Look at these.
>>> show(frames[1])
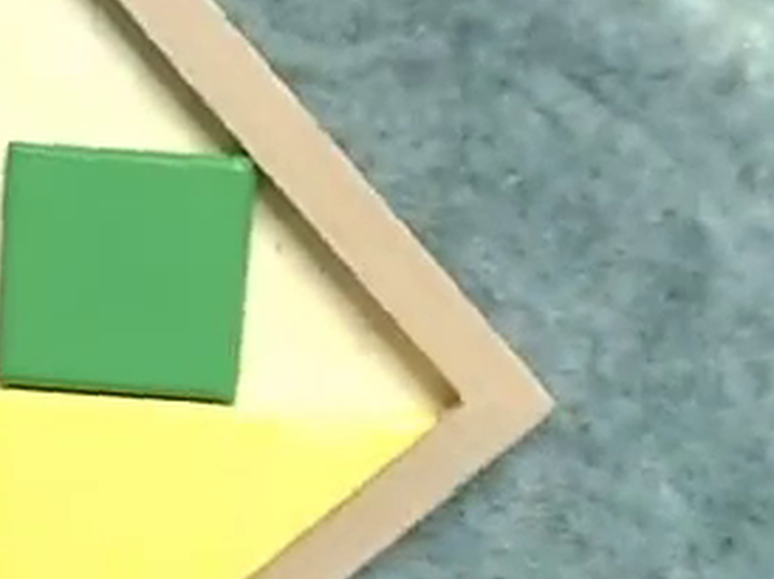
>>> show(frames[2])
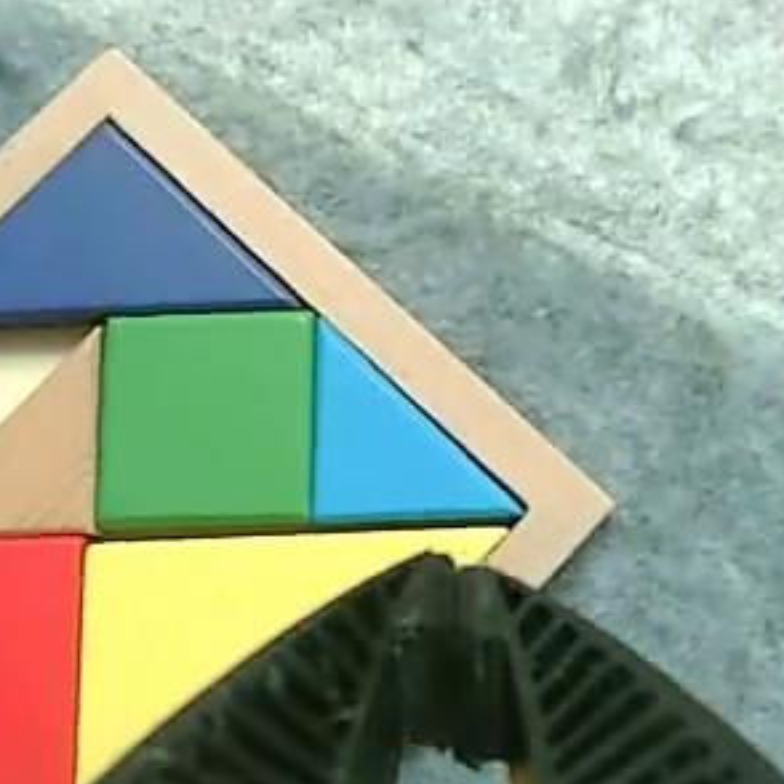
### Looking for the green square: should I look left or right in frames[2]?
left

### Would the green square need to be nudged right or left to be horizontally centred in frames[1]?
right

